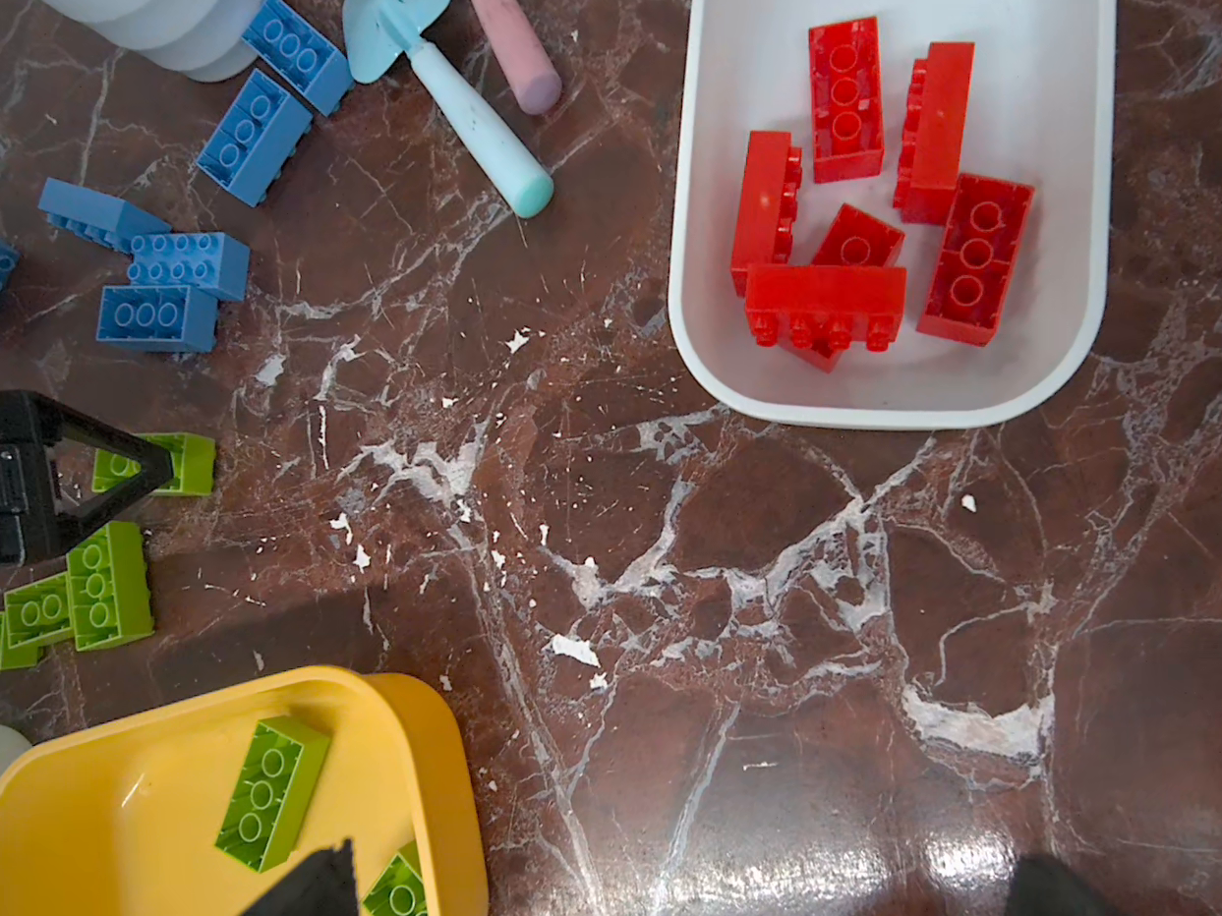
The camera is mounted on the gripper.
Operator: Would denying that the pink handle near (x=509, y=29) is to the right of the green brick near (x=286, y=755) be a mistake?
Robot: yes
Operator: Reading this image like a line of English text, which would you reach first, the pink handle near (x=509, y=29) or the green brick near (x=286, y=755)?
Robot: the green brick
